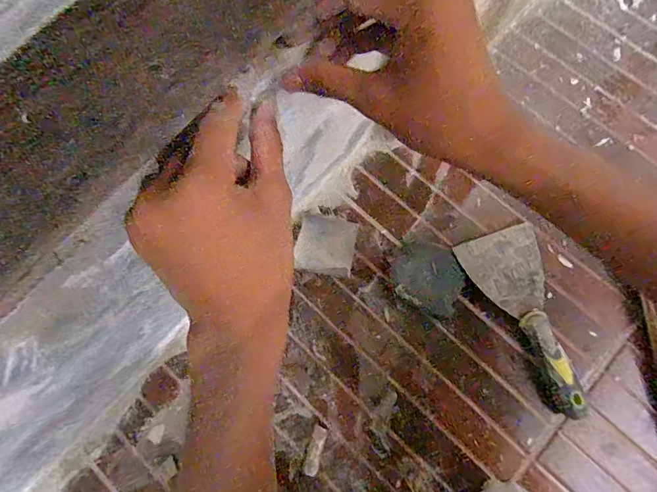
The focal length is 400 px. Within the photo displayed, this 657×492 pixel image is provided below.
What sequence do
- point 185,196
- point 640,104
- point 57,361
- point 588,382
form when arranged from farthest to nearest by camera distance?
point 640,104 → point 588,382 → point 57,361 → point 185,196

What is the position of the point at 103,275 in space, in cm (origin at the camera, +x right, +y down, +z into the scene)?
(-13.4, 1.7, 24.0)

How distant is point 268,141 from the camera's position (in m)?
0.22

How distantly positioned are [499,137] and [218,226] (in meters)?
0.41

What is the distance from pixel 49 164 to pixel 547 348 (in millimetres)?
437

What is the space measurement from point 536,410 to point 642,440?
11.0 centimetres

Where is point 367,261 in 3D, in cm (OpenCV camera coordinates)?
(4.3, 1.7, 45.1)

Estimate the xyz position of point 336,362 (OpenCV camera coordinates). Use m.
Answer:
(0.008, 0.125, 0.432)

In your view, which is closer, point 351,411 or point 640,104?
point 351,411

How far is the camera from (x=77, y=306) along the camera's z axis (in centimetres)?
24.0

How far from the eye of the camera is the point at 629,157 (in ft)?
1.56

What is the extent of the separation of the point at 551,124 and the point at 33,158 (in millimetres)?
522

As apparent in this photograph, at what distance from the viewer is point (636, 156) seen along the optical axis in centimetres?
47.3

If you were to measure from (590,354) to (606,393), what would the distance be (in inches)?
1.62

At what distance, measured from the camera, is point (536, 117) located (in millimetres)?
491

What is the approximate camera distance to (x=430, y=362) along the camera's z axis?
43.0 cm

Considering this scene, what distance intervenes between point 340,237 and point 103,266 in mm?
265

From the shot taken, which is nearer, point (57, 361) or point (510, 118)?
point (57, 361)

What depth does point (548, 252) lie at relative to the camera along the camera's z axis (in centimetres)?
44.7

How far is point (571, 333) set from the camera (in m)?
0.43

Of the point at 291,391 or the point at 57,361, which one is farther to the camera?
the point at 291,391

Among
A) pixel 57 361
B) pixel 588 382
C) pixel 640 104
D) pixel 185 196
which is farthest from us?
pixel 640 104

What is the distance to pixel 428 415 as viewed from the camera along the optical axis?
0.42m
